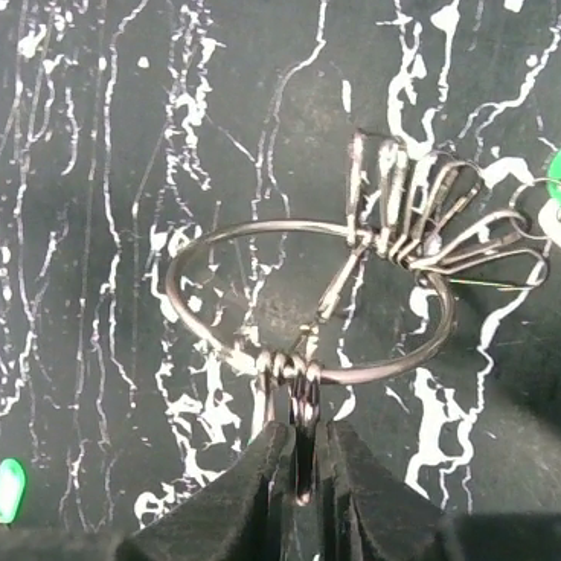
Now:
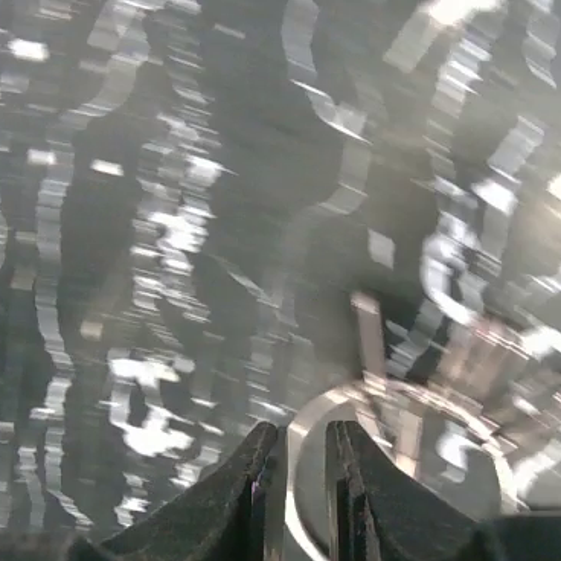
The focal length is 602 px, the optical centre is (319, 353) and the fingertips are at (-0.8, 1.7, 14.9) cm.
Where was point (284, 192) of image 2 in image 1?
[264, 55]
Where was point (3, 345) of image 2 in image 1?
[81, 230]
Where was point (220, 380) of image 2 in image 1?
[220, 243]
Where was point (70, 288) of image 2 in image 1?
[122, 174]
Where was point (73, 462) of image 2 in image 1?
[126, 331]
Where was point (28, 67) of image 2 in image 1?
out of view
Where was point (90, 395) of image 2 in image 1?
[137, 269]
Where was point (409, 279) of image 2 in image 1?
[375, 124]
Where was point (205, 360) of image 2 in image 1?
[207, 225]
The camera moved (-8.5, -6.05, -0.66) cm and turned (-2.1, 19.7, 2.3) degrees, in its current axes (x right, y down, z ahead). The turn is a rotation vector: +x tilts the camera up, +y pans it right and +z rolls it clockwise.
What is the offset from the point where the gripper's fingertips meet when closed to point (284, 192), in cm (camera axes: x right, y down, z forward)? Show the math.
In image 1: (264, 55)
Lens distortion: small
With the camera's turn undone = (264, 55) rotated by (2.1, -19.7, -2.3) degrees = (21, 1)
Shift in x = 21 − 284 = -263 px
Pixels from centre = 21 − 319 = -298 px
Depth = (focal length × move right − pixels from centre × move ahead) / shift = (602 × (-8.5) − (-298) × (-0.66)) / (-263) = (-5117 − 196.68) / (-263) = -5313.68 / (-263) = 20.2 cm
Right of the camera = (x − centre x) × depth / focal length = (284 − 319) × 20.2 / 602 = -1.2 cm
Down from the camera = (y − centre y) × depth / focal length = (192 − 353) × 20.2 / 602 = -5.4 cm
From the fingertips = (right, down, depth) − fingertips = (-1.2, -5.4, 20.2) − (-0.8, 1.7, 14.9) = (-0.4, -7.1, 5.3) cm
If I closed now, would that point be between the fingertips? no
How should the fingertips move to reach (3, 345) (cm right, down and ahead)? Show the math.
In image 1: (81, 230)
Lens distortion: small
With the camera's turn undone = (81, 230) rotated by (2.1, -19.7, -2.3) degrees = (-221, 191)
Shift in x = -221 − 3 = -224 px
Pixels from centre = -221 − 319 = -540 px
Depth = (focal length × move right − pixels from centre × move ahead) / shift = (602 × (-8.5) − (-540) × (-0.66)) / (-224) = (-5117 − 356.4) / (-224) = -5473.4 / (-224) = 24.4 cm
Right of the camera = (x − centre x) × depth / focal length = (3 − 319) × 24.4 / 602 = -12.8 cm
Down from the camera = (y − centre y) × depth / focal length = (345 − 353) × 24.4 / 602 = -0.3 cm
From the fingertips = (right, down, depth) − fingertips = (-12.8, -0.3, 24.4) − (-0.8, 1.7, 14.9) = (-12.0, -2.0, 9.5) cm
If I closed now, would that point be between the fingertips? no
